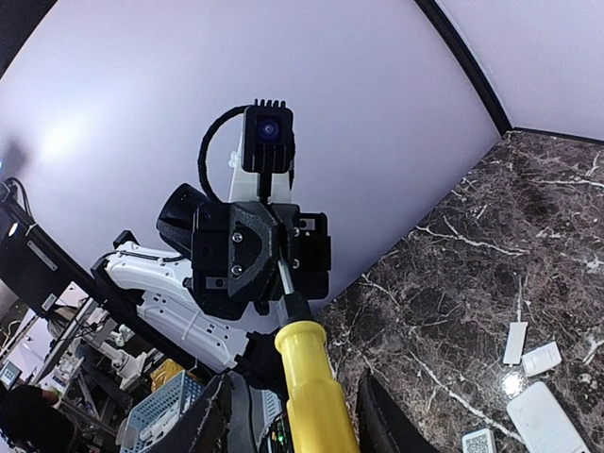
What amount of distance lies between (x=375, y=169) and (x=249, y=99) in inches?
11.96

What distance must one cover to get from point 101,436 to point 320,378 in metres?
3.659

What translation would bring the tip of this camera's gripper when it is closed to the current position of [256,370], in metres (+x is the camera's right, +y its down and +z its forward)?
(-0.061, 0.183, 0.400)

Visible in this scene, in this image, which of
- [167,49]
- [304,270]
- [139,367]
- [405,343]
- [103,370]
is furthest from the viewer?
[103,370]

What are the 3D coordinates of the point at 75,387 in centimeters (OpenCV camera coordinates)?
(-237.5, 174.4, 266.9)

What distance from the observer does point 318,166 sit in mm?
661

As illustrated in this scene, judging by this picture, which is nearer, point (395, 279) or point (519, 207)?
point (519, 207)

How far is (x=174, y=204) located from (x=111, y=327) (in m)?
0.707

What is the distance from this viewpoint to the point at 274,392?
1.798 ft

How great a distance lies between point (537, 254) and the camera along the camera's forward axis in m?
0.396

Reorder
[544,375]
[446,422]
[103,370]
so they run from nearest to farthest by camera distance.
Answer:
1. [544,375]
2. [446,422]
3. [103,370]

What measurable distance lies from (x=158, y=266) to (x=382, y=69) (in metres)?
0.581

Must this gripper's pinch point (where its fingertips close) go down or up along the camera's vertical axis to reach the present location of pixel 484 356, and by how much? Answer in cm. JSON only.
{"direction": "down", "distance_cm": 12.2}

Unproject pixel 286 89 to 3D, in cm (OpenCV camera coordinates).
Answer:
(-1.3, -27.4, 60.5)

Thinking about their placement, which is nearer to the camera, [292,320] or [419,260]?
[292,320]

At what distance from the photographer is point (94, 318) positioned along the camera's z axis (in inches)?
30.49

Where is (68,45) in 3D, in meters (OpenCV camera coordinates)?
(-0.472, -0.381, 0.491)

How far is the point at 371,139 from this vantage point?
66.2 centimetres

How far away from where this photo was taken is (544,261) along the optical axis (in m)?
0.378

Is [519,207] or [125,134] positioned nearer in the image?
[519,207]

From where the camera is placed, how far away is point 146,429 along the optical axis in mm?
749

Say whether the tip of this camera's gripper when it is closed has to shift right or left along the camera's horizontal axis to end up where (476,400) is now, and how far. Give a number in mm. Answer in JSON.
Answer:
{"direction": "right", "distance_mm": 230}

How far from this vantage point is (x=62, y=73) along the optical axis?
0.508m

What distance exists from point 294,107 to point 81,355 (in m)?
3.364

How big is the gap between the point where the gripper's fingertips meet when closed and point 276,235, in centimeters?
7.9

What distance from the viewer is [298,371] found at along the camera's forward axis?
0.096 metres

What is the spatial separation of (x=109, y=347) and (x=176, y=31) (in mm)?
1191
